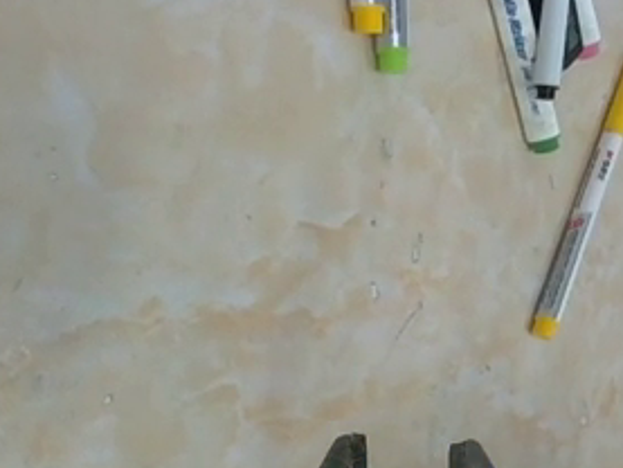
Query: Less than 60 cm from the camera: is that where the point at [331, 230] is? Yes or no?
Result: yes
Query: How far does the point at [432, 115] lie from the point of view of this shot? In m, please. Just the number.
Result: 0.313
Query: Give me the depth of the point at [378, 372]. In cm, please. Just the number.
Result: 30.1
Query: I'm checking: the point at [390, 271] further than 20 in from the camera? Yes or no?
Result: no
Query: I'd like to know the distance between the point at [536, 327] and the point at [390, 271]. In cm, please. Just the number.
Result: 9.6
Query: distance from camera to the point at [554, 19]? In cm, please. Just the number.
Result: 32.6
